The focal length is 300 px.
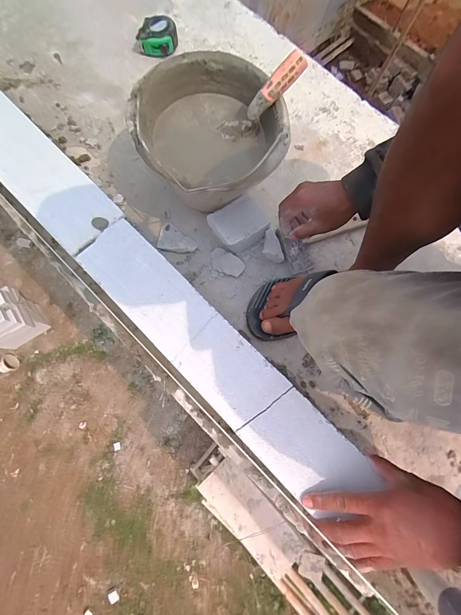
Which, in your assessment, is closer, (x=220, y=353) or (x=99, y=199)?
(x=220, y=353)

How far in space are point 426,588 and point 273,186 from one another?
65.0 centimetres

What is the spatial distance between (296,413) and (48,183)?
491 millimetres

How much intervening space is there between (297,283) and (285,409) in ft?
0.787

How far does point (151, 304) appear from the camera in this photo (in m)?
0.409

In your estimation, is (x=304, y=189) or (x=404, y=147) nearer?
(x=404, y=147)

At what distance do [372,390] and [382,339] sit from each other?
6.5 centimetres

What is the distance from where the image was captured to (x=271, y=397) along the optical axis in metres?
0.390

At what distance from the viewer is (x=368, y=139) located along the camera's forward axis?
67.3 centimetres

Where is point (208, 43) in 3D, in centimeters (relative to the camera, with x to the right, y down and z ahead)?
(-5.3, -62.7, 71.0)

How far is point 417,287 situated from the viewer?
291mm

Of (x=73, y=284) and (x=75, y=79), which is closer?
(x=73, y=284)

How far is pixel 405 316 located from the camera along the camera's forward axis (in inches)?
10.89

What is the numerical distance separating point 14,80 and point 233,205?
580 millimetres

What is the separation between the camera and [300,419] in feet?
1.267

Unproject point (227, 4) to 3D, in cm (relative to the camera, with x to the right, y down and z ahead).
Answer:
(-0.7, -74.8, 73.9)

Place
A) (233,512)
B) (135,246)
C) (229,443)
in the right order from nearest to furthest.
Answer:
(135,246) < (229,443) < (233,512)

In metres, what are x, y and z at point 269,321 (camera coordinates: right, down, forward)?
(0.068, 0.025, 0.528)

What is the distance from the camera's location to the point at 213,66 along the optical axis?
1.636 ft

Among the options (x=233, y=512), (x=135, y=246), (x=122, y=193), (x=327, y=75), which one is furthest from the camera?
(x=233, y=512)

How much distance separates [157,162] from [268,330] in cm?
31.9

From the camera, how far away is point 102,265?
419mm

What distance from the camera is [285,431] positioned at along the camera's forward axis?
15.01 inches
